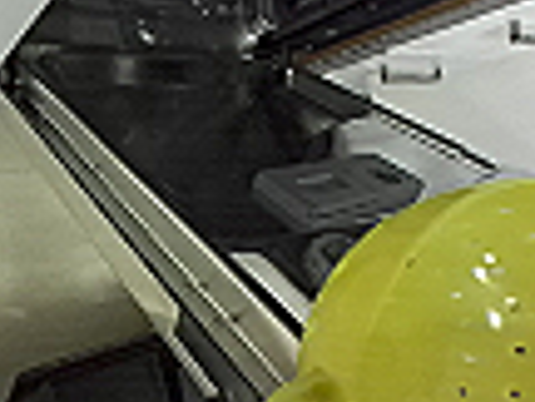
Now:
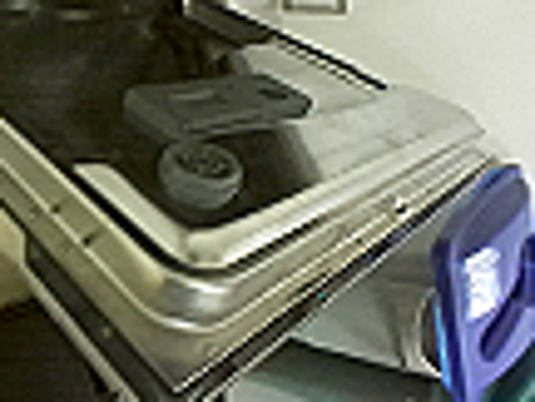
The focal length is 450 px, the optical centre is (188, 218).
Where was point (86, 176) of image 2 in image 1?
[240, 261]
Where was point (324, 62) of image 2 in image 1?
[425, 136]
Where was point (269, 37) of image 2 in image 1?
[372, 111]
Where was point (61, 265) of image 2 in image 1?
[216, 342]
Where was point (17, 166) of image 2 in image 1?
[172, 244]
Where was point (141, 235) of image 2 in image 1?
[294, 322]
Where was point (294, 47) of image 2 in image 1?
[396, 121]
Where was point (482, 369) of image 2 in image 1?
out of view
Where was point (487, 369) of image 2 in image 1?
out of view
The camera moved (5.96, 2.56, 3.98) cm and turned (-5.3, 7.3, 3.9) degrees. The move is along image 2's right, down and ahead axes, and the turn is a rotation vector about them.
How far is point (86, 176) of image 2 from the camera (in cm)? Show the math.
Same point in image 1: (240, 261)
Lens distortion: small
Without the rotation = (240, 261) rotated by (5.3, -7.3, -3.9) degrees = (184, 217)
Disparity in x = 184 - 86 = 98 px
Pixels from centre = 184 - 188 = -4 px
Depth = (focal length × move right - pixels from centre × move ahead) / disparity = (450 × 5.96 - (-4) × 3.98) / 98 = (2682 - (-15.92)) / 98 = 2697.92 / 98 = 27.5 cm
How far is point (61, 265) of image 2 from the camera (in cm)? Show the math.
Same point in image 1: (216, 342)
Lens distortion: small
Without the rotation = (216, 342) rotated by (5.3, -7.3, -3.9) degrees = (165, 298)
Disparity in x = 165 - 61 = 104 px
Pixels from centre = 165 - 188 = -23 px
Depth = (focal length × move right - pixels from centre × move ahead) / disparity = (450 × 5.96 - (-23) × 3.98) / 104 = (2682 - (-91.54)) / 104 = 2773.54 / 104 = 26.7 cm
